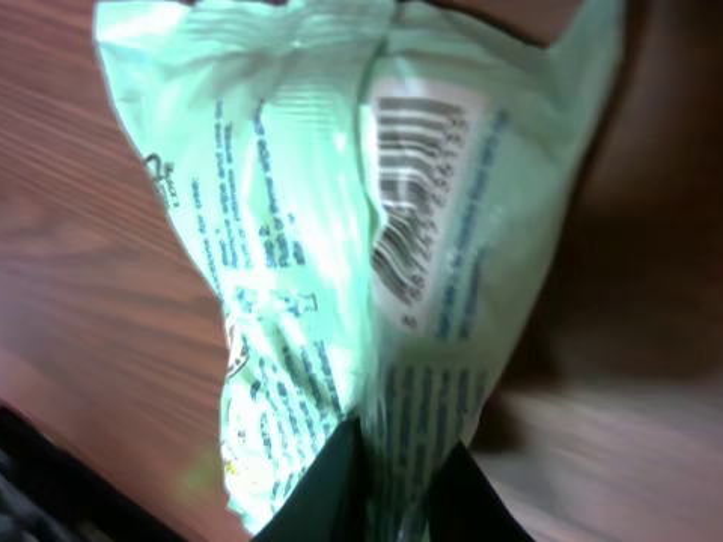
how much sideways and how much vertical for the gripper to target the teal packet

Go 6 mm to the left and 58 mm up.

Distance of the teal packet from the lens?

Depth: 76 mm.

